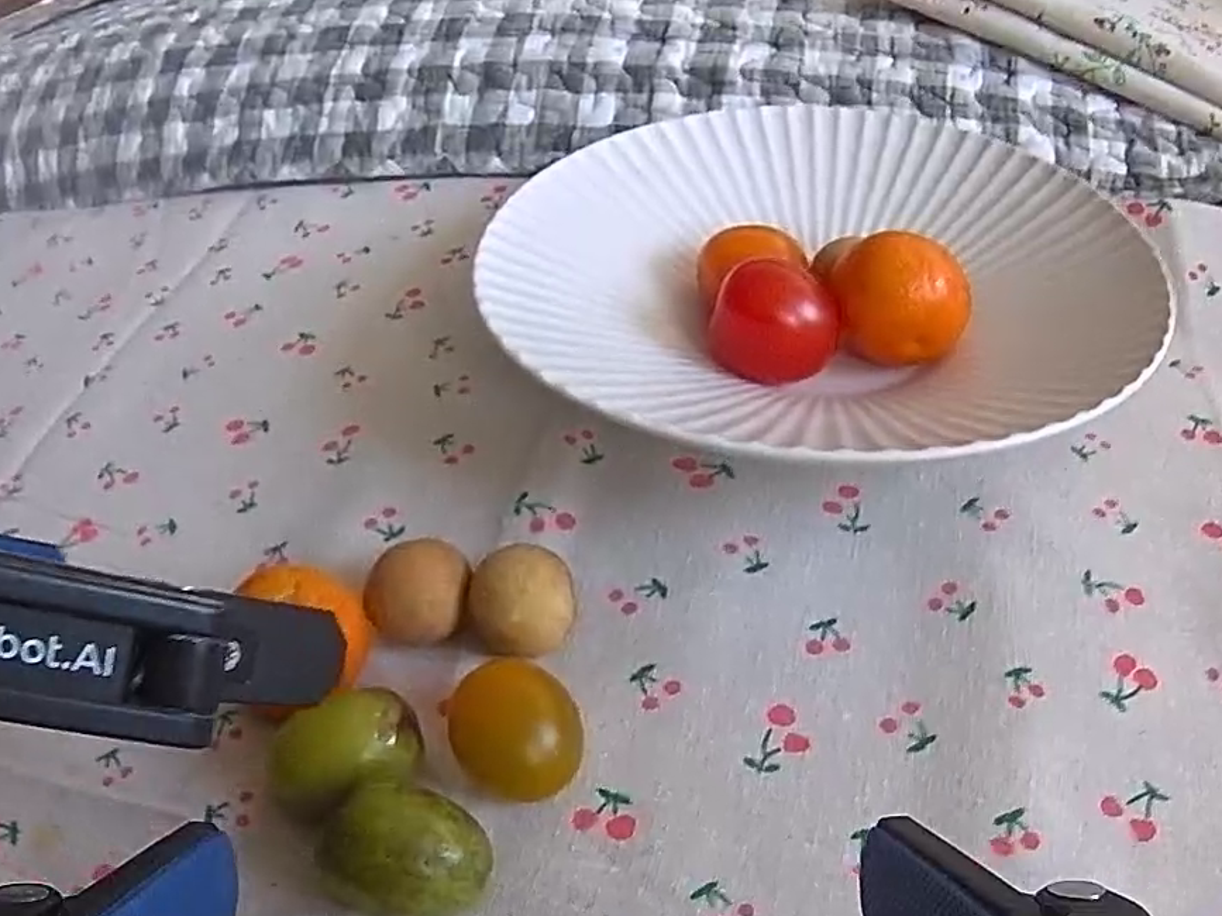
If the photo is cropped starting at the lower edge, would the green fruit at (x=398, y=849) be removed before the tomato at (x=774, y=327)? yes
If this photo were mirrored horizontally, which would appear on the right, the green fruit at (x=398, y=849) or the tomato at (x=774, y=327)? the green fruit
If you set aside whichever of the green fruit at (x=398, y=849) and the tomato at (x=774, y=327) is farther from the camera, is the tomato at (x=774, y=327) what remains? no
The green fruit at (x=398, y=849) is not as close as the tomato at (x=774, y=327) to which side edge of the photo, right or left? right
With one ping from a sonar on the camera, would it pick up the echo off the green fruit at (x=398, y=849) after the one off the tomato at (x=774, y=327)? no
